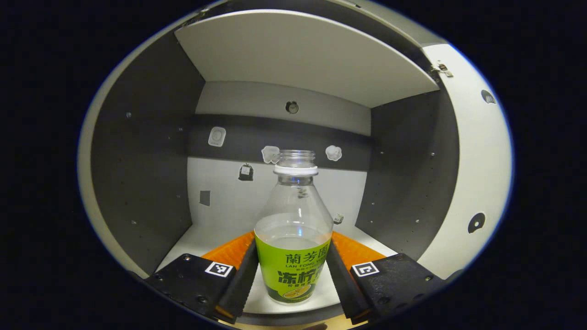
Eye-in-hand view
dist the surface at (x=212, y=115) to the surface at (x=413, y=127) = 47 cm
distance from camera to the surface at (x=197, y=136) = 28 cm
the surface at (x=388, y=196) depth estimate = 31 cm
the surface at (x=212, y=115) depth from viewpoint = 29 cm
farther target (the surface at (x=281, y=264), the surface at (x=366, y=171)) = the surface at (x=366, y=171)
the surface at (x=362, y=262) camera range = 7 cm
